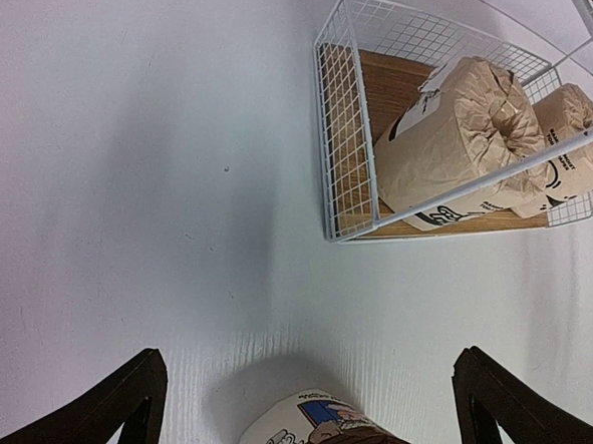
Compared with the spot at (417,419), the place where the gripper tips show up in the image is higher.
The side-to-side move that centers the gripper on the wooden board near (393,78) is 0.084 metres right.
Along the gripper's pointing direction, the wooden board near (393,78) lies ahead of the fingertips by 0.291 metres.
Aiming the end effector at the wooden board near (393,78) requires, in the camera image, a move up.
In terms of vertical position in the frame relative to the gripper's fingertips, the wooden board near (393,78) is further up.
